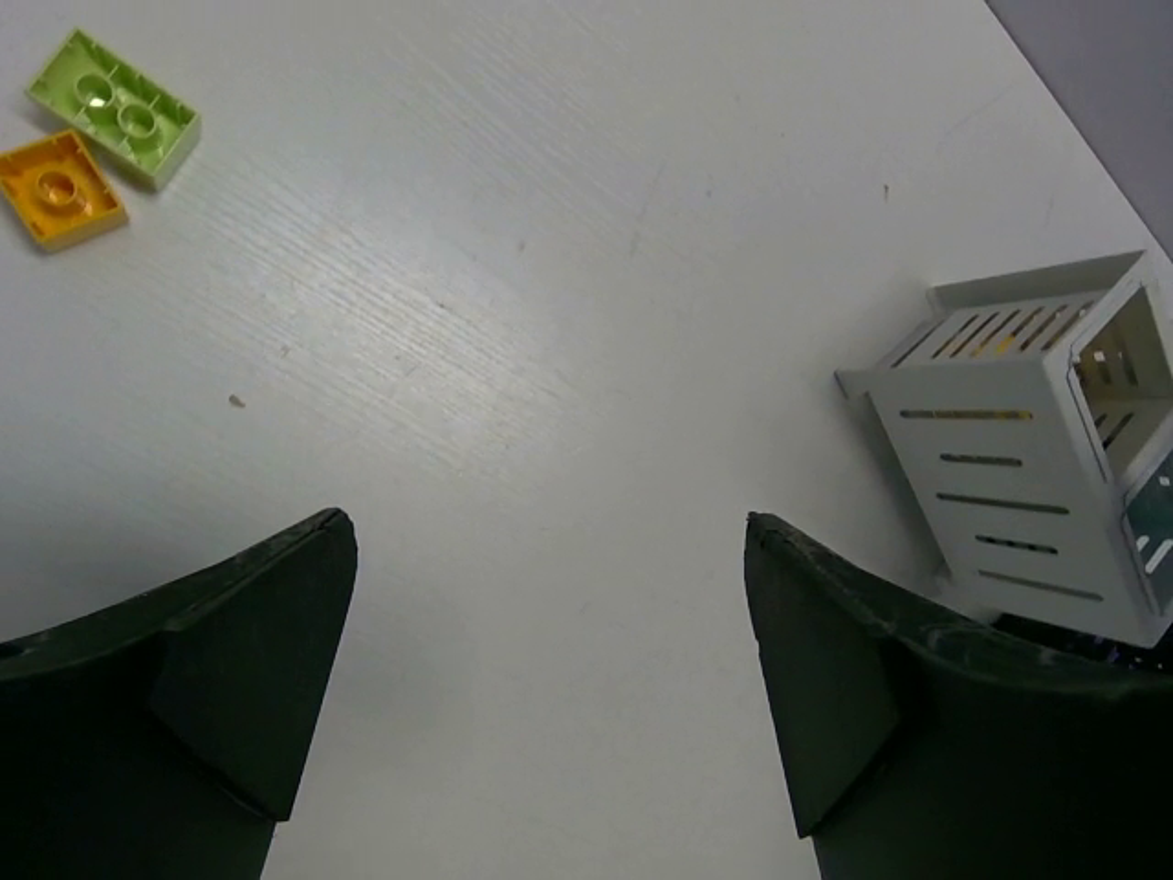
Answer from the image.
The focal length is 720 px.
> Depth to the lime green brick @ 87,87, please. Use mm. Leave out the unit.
268
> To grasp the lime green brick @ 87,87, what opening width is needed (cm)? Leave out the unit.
3.1
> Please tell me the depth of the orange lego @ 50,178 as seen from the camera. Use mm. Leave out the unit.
263
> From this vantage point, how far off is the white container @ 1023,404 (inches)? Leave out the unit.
14.1
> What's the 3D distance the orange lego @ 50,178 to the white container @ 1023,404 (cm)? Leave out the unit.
43.7
